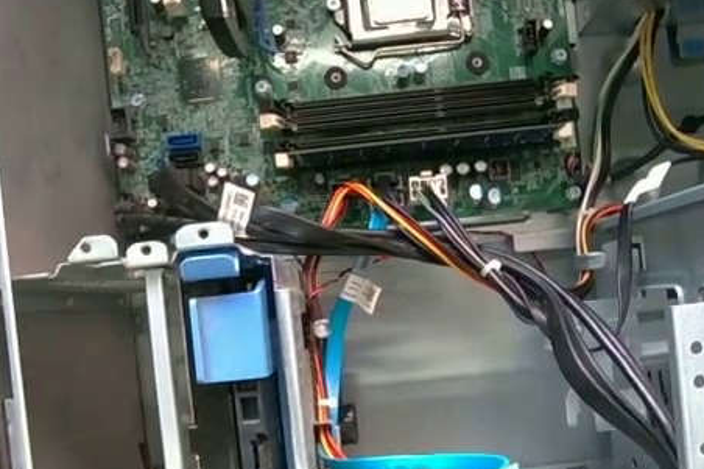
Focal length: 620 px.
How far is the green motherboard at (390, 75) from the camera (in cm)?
32.8
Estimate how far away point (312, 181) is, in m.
0.325
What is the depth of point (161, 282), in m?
0.190
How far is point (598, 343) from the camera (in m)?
0.246
